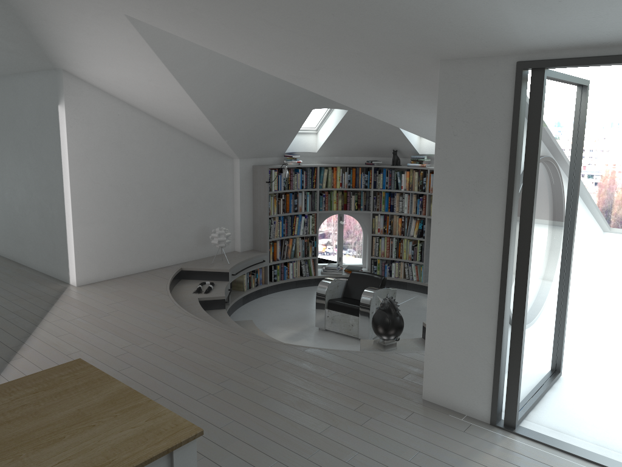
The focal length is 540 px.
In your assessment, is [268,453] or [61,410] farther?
[268,453]

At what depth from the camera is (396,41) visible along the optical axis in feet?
11.6

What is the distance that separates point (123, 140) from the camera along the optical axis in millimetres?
6928

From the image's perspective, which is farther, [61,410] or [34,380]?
[34,380]

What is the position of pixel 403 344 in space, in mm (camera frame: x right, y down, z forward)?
(940, 1289, 5463)

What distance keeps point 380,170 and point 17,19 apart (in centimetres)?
575

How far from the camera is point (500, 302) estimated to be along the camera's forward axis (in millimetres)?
3537

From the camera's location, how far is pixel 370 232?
9066mm

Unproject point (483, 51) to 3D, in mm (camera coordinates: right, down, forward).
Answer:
(1081, -1037, 3368)

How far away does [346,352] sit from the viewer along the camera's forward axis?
4.84m

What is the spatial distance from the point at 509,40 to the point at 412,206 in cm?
575

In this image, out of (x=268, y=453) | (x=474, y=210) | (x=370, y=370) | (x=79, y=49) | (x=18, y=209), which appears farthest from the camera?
(x=18, y=209)

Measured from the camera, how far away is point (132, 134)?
701cm

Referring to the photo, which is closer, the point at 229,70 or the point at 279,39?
the point at 279,39

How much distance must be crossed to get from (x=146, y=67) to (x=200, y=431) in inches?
165

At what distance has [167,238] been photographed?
7.63 metres

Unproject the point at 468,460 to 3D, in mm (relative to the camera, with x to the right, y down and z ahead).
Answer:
(960, 1486, 3293)

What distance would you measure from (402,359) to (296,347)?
964 millimetres

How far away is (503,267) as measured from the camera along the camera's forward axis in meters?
3.49

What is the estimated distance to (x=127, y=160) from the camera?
23.0ft

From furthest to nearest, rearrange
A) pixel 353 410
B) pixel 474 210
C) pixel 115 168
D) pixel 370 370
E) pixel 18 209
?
pixel 18 209 → pixel 115 168 → pixel 370 370 → pixel 353 410 → pixel 474 210

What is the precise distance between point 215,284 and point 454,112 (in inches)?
186

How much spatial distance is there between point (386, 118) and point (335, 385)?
2389 millimetres
